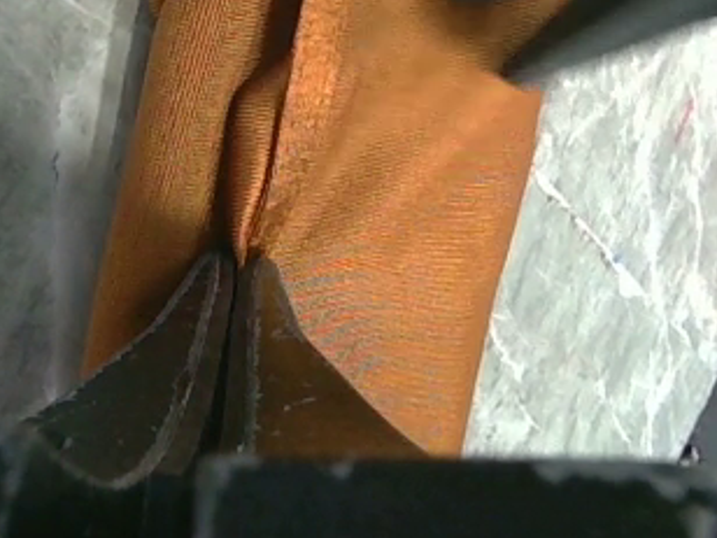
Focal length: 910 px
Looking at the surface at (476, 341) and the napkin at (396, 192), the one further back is the surface at (476, 341).
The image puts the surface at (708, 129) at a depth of 0.29 meters.
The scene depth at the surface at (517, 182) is 0.19 meters.
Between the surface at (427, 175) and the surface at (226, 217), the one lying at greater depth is the surface at (427, 175).
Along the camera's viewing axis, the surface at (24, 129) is 0.12 meters out.
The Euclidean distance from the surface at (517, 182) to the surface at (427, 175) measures 0.03 meters.
